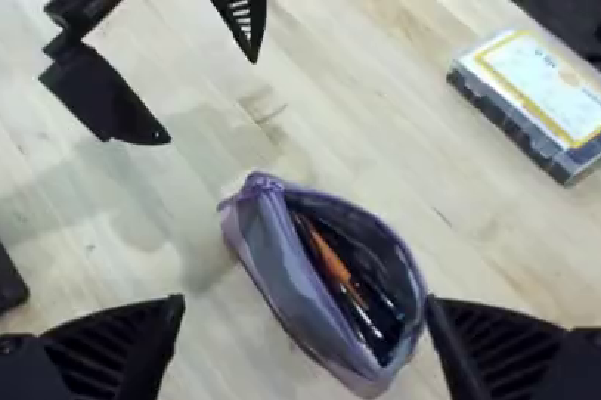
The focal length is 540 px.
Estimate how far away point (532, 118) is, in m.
0.589
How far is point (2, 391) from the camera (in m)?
0.128
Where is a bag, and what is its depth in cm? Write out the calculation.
Pixel: (290, 223)
Edges: (244, 187), (411, 354)
Size in the image = √((411 - 244)² + (354 - 187)²) = 236 px
Real size ≈ 20.6 cm
Depth = focal length · real size / size in the image = 540 · 20.6 / 236 = 47.1 cm
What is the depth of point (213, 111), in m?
0.610
